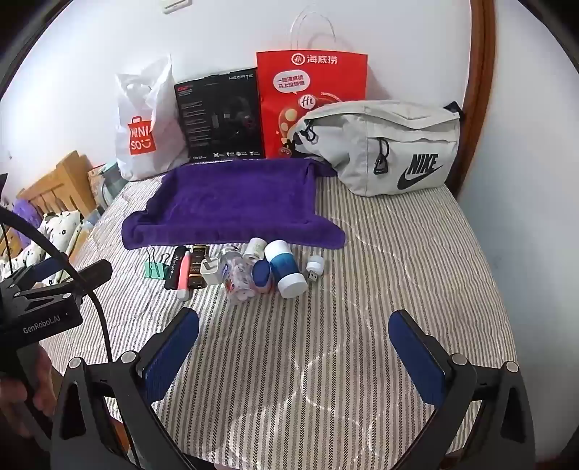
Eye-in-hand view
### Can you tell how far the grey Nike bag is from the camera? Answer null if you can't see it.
Roughly 34.2cm.

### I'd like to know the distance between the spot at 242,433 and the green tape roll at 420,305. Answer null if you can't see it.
null

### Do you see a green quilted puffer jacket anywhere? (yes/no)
No.

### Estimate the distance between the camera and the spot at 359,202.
Roughly 41.2cm from the viewpoint.

